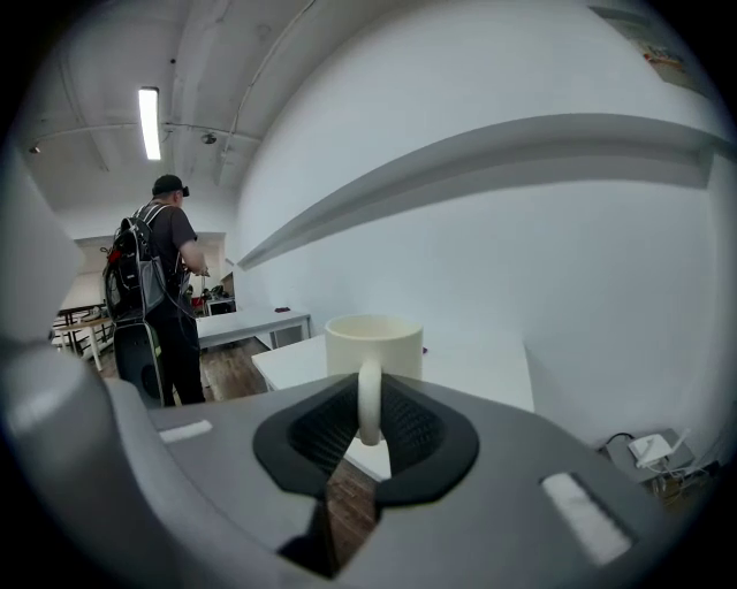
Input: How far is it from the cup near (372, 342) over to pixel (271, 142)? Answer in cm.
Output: about 249 cm
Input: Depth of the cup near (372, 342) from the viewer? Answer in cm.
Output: about 11 cm
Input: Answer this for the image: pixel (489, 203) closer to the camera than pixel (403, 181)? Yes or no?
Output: yes
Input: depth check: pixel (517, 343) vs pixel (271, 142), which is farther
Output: pixel (271, 142)
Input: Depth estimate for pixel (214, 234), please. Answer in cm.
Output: about 255 cm
